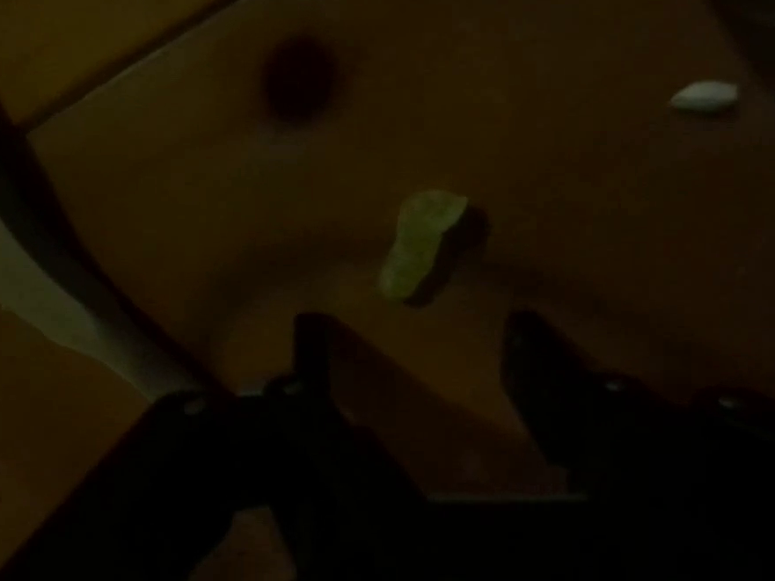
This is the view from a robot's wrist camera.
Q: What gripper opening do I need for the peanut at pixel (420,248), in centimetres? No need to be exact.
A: 1 cm.
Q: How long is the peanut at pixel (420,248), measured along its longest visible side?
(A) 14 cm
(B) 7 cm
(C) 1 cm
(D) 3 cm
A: (D) 3 cm
